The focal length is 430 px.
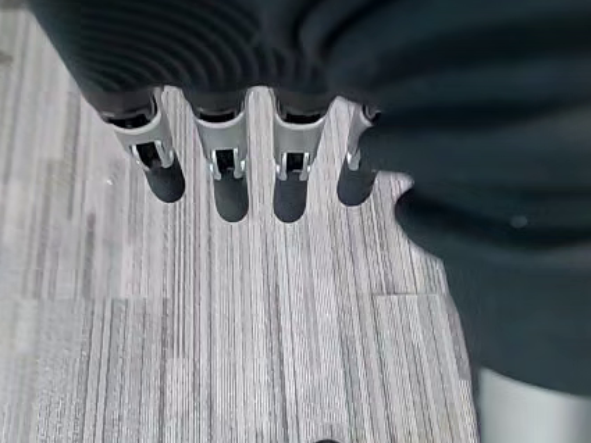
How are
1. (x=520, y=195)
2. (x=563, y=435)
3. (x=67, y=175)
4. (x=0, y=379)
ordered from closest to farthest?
(x=520, y=195), (x=563, y=435), (x=0, y=379), (x=67, y=175)

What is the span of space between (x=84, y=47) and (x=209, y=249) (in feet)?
1.822

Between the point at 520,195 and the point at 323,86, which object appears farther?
the point at 323,86

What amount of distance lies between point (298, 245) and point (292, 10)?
1.907ft

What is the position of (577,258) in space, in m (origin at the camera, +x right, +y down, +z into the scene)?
(0.040, 0.006, 0.064)

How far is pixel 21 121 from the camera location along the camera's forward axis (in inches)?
26.06

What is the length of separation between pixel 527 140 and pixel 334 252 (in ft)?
1.940

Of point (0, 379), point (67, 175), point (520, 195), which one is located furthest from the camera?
point (67, 175)

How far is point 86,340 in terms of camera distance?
54.2cm

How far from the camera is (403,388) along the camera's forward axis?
1.888 feet

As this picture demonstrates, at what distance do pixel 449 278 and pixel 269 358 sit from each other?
0.519 m

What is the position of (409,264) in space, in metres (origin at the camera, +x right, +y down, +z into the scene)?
(0.169, 0.066, 0.653)

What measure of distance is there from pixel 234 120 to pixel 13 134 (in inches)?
26.28

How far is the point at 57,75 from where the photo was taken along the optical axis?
704mm

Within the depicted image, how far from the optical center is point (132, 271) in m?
0.590

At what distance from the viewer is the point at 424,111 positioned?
0.067 metres

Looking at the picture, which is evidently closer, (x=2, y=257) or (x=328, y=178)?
(x=2, y=257)

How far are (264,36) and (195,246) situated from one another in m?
0.566

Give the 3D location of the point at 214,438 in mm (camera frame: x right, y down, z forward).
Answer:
(-102, 275, 517)

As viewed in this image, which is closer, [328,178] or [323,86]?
[323,86]

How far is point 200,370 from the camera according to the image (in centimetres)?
54.9

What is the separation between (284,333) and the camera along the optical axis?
58.4cm

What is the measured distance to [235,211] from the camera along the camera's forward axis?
19.2cm
